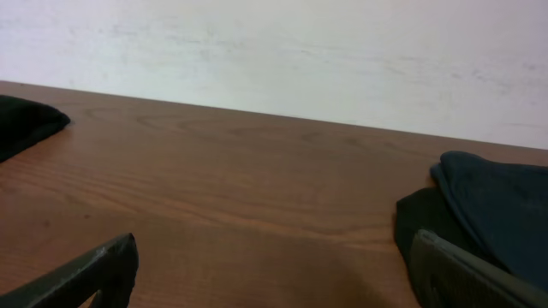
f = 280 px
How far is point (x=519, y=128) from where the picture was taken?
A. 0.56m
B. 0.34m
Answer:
A.
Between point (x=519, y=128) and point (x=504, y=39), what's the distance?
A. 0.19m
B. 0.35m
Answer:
A.
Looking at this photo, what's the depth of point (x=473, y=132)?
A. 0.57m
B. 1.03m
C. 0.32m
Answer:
A.
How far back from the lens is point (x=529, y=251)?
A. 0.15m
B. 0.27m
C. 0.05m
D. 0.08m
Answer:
B.
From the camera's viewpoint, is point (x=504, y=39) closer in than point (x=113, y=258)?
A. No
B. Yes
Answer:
A.
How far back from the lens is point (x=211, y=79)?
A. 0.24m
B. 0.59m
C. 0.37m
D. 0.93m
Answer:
B.
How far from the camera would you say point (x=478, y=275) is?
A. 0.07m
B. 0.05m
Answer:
A.
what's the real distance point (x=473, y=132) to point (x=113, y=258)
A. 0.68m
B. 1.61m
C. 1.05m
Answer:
A.
